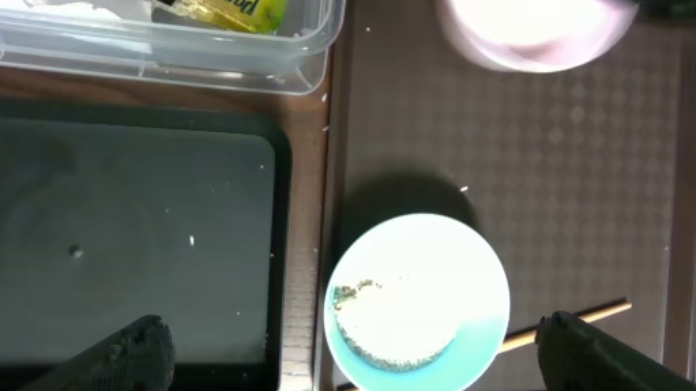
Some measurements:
Laterally, the black tray at pixel (36, 143) lies away from the gripper tips by 20.2cm left.
Lining my fingers up with the light-blue bowl at pixel (428, 240) takes a sideways move of 5.3cm right.
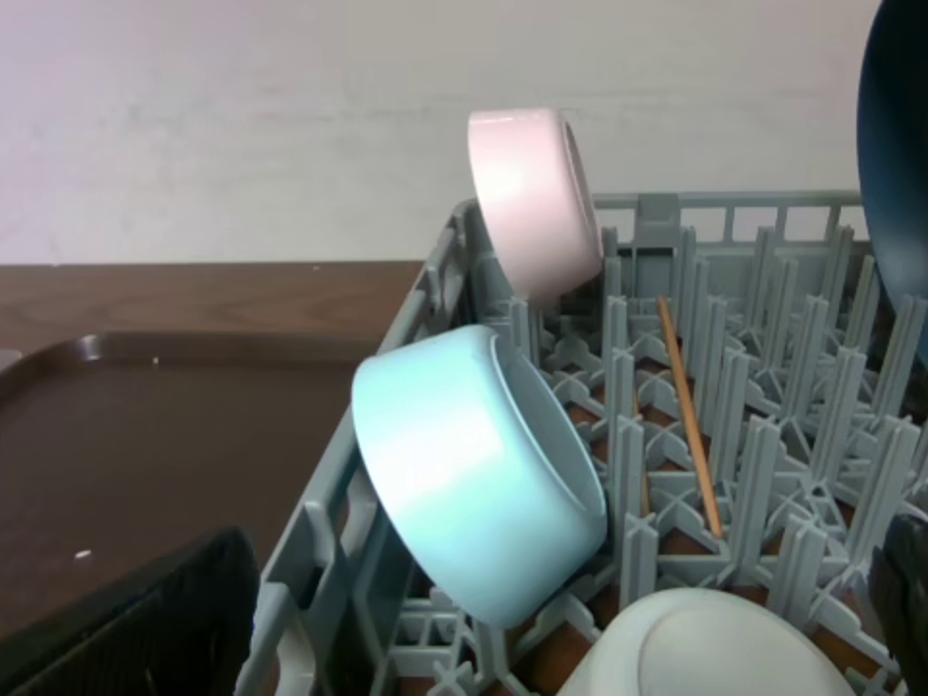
Laterally, the dark brown serving tray at pixel (142, 437) lies away from the gripper tips by 26.1cm left.
